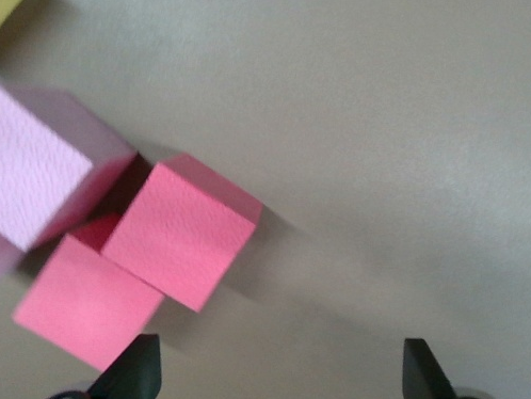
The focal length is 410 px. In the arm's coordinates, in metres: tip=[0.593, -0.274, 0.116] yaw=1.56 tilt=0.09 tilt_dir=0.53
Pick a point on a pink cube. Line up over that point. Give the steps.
Pink cube: pixel (29, 162)
Going straight down, the gripper lands at: (285, 264)
Offset right in the image ≈ -0.124 m
Offset up in the image ≈ 0.077 m
Image right, in the arm's axes = (cos(yaw), sin(yaw)) = (cos(1.56), sin(1.56)) = (0.011, 1.000)
Image up, in the arm's axes = (-sin(yaw), cos(yaw)) = (-1.000, 0.011)
Move = offset right · image right + offset up · image up = -0.124 · (0.011, 1.000) + 0.077 · (-1.000, 0.011) = (-0.078, -0.123) m
Goal = tip + move = (0.593, -0.274) + (-0.078, -0.123) = (0.515, -0.397) m
Distance to move = √((-0.078)² + (-0.123)²) = 0.146 m
Lined up to begin with (within 0.02 m)? 0.146 ≥ 0.02, so no
